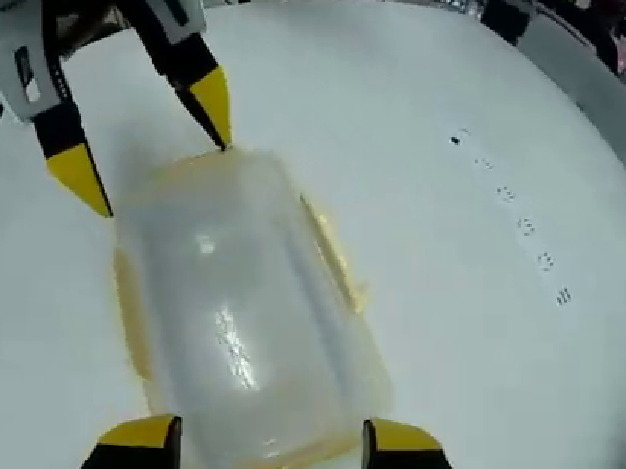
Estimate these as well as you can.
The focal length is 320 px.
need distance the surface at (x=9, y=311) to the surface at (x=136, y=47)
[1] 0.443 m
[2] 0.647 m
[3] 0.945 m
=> [1] 0.443 m
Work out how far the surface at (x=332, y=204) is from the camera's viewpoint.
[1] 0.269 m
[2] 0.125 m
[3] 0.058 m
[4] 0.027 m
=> [1] 0.269 m
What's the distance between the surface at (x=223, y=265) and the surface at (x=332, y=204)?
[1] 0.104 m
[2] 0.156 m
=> [1] 0.104 m
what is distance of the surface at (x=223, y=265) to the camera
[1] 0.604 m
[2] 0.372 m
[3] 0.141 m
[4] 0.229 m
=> [4] 0.229 m
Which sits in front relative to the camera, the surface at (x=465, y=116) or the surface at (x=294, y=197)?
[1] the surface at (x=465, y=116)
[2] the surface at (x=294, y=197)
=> [2] the surface at (x=294, y=197)
